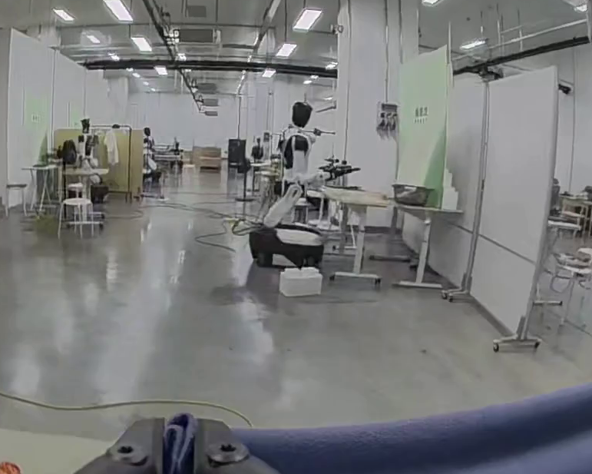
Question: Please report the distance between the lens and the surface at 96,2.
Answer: approximately 6.152 m

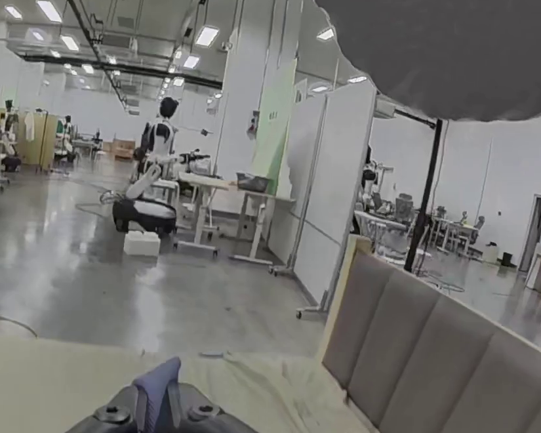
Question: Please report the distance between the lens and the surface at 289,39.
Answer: approximately 5.742 m

